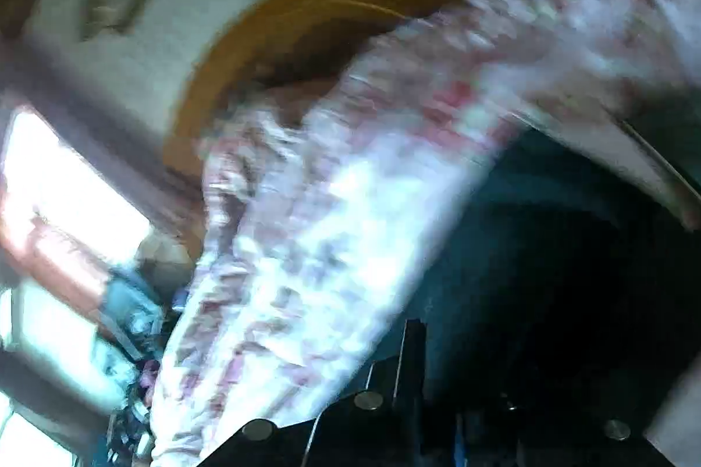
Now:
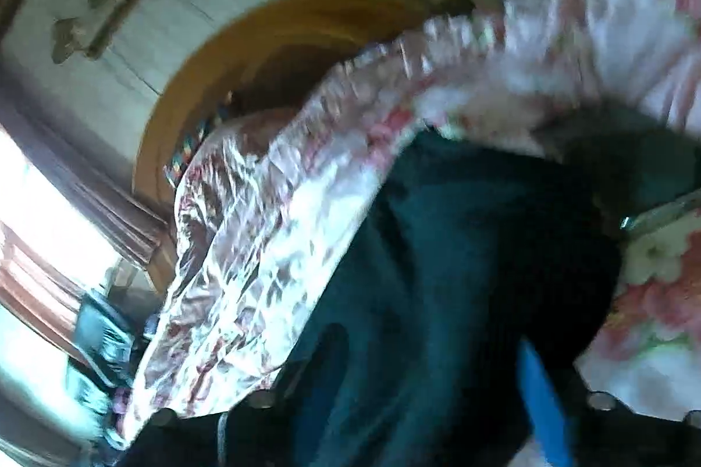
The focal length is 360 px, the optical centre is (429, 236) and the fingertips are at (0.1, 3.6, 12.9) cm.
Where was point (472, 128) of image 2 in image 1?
[548, 109]
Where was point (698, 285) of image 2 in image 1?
out of view
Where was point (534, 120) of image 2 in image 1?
[616, 105]
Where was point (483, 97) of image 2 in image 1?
[556, 77]
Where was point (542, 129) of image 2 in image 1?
[625, 116]
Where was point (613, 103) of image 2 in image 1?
[697, 94]
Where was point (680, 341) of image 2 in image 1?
out of view
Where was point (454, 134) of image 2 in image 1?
[530, 115]
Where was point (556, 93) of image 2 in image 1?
[636, 78]
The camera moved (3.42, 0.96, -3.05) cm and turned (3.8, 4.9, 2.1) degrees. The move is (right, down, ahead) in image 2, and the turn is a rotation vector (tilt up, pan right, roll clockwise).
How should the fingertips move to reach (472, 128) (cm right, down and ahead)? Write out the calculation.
Match in image 1: (548, 109)
Lens distortion: too large to triangulate
Estimated depth ≈ 30.7 cm
Right of the camera ≈ 3.8 cm
Down from the camera ≈ -9.6 cm
From the fingertips = (right, down, depth) - fingertips = (3.8, -9.6, 30.7) - (0.1, 3.6, 12.9) = (3.7, -13.2, 17.8) cm
Would the fingertips close on that exact spot? no
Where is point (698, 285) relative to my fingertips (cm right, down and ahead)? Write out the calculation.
Match in image 1: out of view, so can't triangulate
Estimated depth ≈ 14.8 cm
Right of the camera ≈ 14.1 cm
Down from the camera ≈ 2.6 cm
From the fingertips = (right, down, depth) - fingertips = (14.1, 2.6, 14.8) - (0.1, 3.6, 12.9) = (14.0, -1.0, 1.9) cm
Would the fingertips close on that exact spot? no
